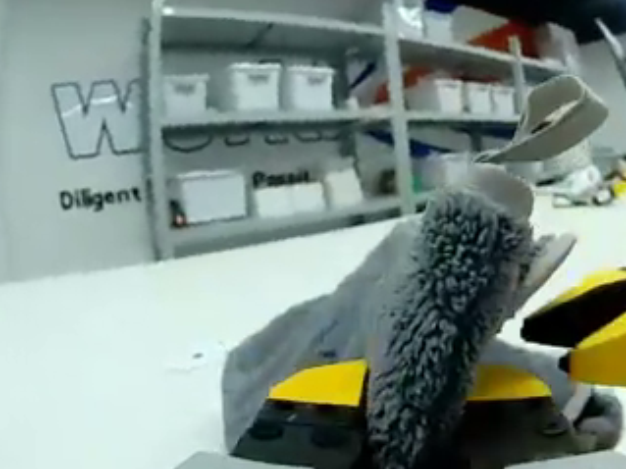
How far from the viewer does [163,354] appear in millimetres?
382

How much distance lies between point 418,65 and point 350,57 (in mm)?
673

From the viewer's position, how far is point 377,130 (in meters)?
3.212

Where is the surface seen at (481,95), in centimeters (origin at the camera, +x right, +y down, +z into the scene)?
(134.0, -111.5, 301.6)

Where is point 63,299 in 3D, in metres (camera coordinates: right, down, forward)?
(-0.427, 0.122, 0.611)

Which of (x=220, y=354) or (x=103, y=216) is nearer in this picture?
(x=220, y=354)

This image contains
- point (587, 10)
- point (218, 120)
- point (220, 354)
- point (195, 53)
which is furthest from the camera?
point (587, 10)

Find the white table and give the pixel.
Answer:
(4, 393)

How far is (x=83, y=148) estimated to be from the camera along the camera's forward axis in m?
2.223

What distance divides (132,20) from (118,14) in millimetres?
109

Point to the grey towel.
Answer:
(424,314)

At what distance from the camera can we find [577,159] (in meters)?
4.041

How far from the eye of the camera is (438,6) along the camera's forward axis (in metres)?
3.581

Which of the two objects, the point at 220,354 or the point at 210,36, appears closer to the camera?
the point at 220,354

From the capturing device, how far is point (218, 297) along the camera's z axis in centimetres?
58.2

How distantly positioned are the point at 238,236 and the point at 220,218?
38.8cm

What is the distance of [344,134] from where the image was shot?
3.094 meters

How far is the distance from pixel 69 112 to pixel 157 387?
8.015 ft

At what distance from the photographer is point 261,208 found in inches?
96.86
